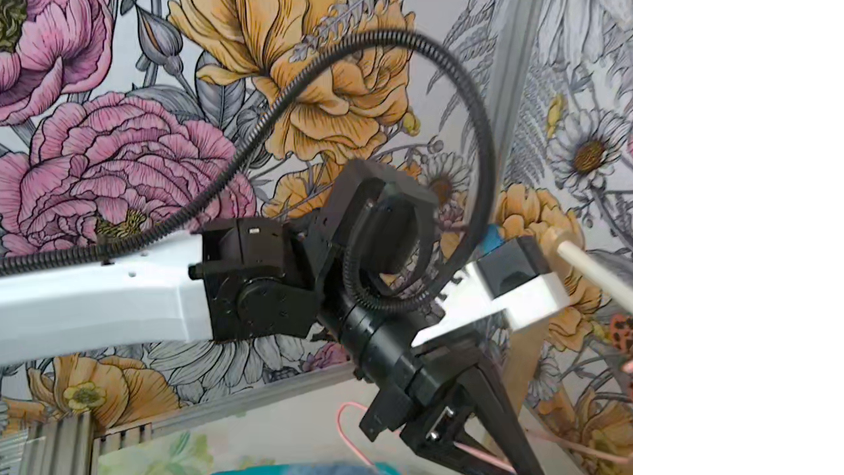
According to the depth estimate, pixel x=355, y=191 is 298 millimetres from the camera.
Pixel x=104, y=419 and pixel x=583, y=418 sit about 785 millimetres from each other.
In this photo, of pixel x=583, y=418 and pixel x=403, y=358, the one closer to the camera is pixel x=403, y=358.
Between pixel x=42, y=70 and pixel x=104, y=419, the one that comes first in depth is pixel x=42, y=70.
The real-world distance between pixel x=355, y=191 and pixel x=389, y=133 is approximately 415 millimetres.
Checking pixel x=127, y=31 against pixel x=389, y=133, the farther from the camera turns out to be pixel x=389, y=133.
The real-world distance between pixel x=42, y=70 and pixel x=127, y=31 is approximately 99 millimetres.
